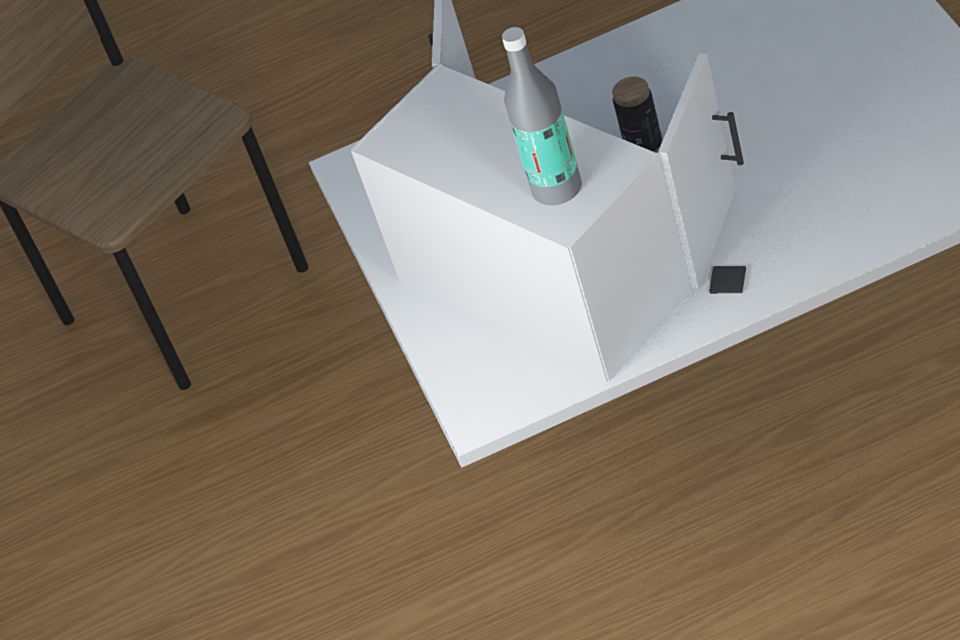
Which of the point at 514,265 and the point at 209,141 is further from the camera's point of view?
the point at 209,141

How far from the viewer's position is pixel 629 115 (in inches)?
152.57

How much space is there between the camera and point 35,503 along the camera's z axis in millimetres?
4948

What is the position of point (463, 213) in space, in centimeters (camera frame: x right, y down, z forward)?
(-2.5, -15.9, 356.2)

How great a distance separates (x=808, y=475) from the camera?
4.545 metres

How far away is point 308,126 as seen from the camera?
5539mm

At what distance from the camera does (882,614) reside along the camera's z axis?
14.111 feet

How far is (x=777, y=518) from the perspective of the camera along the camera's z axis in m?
4.495

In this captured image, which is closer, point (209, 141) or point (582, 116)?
point (582, 116)

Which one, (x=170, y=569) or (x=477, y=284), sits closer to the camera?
(x=477, y=284)

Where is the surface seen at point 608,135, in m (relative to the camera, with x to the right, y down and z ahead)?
(0.191, -0.275, 3.559)

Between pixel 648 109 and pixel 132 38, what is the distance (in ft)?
7.711

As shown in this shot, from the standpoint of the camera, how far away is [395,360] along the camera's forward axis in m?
4.986

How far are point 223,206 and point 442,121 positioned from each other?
1837mm

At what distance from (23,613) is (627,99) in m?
1.734

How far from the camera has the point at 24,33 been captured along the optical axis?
488.3 centimetres

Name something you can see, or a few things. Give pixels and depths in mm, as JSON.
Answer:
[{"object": "tile", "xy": [727, 280], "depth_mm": 3712}]

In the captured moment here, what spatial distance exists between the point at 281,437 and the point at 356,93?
3.358 feet
